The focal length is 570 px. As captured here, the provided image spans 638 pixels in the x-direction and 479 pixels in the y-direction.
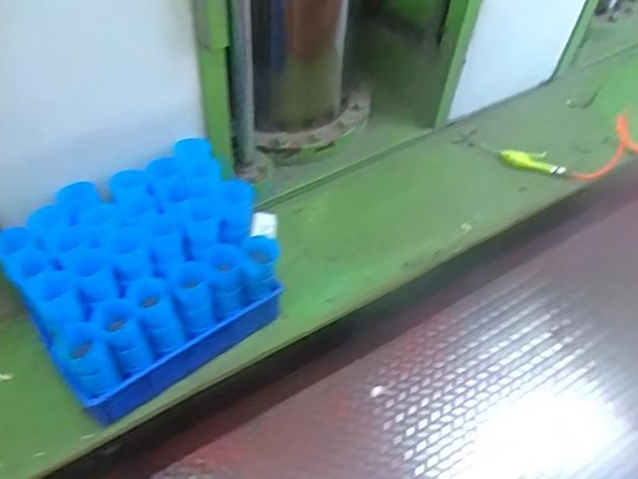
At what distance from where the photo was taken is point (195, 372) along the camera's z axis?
1.058 meters

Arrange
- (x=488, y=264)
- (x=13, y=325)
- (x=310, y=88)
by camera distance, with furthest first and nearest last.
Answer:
1. (x=488, y=264)
2. (x=310, y=88)
3. (x=13, y=325)

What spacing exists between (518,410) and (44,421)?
1120mm

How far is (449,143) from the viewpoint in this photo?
4.876 ft

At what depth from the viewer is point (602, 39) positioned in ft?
5.625

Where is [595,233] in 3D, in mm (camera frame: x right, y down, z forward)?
(889, -19, 1905)

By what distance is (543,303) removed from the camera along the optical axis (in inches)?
67.25

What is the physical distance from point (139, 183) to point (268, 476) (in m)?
0.775

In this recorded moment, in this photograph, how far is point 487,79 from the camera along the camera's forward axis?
1464mm

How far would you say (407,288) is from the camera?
1.666 metres

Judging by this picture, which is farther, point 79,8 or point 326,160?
point 326,160

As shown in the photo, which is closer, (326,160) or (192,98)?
(192,98)

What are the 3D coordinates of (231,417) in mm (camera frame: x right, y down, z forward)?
(-220, 447, 1427)

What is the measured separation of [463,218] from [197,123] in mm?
694

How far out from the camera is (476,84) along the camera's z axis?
145.3cm

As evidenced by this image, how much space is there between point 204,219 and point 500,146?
0.882 meters

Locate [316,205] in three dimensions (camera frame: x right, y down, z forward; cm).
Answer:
(-0.7, -8.2, 136.6)

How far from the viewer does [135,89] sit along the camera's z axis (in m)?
0.991

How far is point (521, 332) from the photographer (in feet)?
5.363

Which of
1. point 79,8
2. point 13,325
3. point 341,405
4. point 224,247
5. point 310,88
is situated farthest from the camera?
point 341,405

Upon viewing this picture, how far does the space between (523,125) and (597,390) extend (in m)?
0.714

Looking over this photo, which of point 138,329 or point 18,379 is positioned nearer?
point 138,329

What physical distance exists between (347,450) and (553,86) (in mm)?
1109
